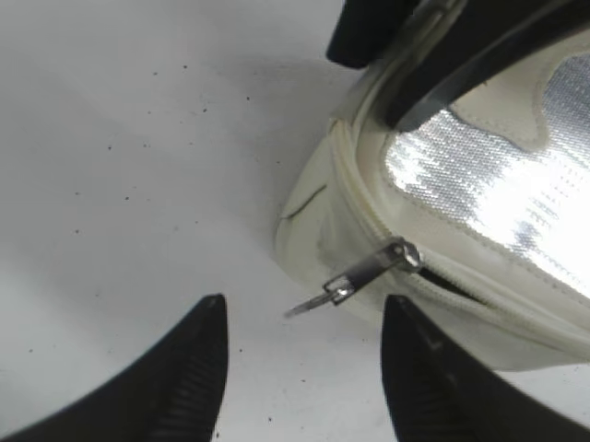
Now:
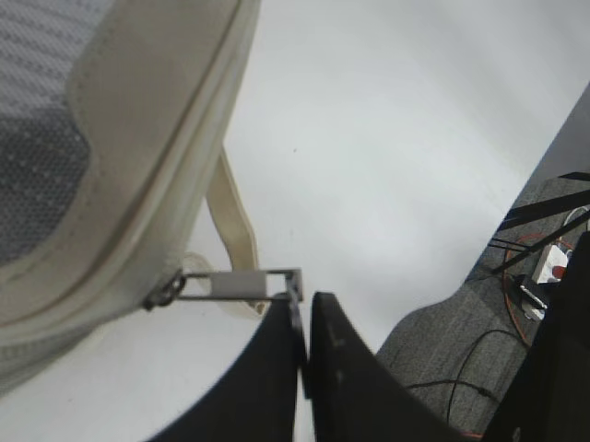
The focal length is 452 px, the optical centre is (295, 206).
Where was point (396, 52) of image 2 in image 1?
out of view
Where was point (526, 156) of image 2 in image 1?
out of view
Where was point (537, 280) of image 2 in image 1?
out of view
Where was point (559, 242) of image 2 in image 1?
out of view
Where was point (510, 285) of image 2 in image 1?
out of view
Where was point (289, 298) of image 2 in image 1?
on the gripper
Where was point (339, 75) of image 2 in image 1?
out of view
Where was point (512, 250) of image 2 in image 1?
out of view
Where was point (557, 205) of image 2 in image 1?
out of view
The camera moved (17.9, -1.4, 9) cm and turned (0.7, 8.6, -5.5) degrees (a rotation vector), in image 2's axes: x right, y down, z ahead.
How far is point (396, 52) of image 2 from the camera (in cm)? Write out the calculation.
Same point in image 1: out of view, so can't triangulate
Depth: about 36.1 cm
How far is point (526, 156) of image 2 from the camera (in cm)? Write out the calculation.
Same point in image 1: out of view, so can't triangulate
Depth: about 39.9 cm
